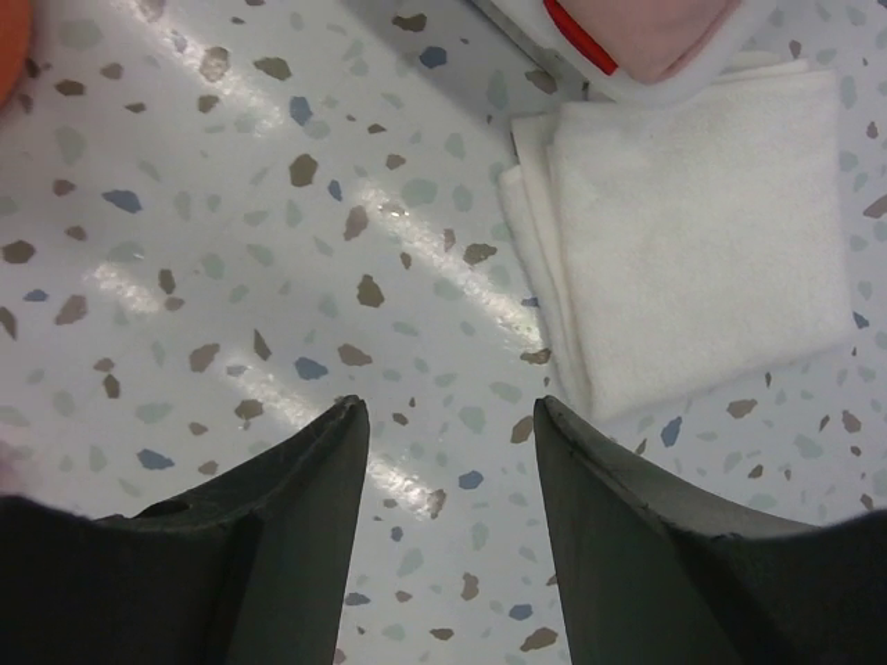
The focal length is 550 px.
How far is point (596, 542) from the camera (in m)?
0.09
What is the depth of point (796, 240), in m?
0.32
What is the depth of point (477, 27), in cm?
31.2
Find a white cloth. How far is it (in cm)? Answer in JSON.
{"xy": [679, 238], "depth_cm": 31.5}
